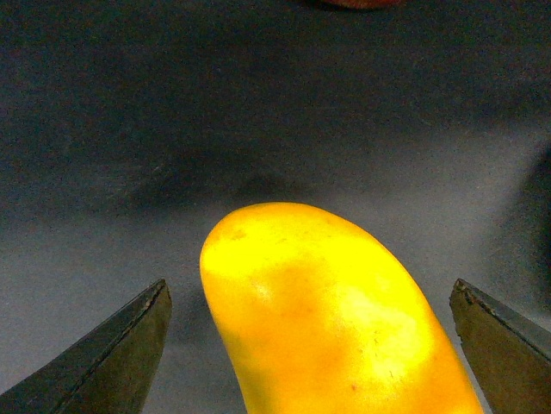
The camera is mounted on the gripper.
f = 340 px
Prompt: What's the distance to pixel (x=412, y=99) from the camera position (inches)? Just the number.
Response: 6.0

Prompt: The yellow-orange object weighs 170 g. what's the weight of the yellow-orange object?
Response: It weighs 170 g.

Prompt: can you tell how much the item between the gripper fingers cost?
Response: No, the photo doesn't show what it cost.

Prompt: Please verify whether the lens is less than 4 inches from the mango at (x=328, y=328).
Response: yes

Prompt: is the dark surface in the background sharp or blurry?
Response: fairly blurry

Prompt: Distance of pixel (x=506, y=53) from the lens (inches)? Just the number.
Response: 6.0

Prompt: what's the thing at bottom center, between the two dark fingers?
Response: a rounded, glossy yellow-orange object

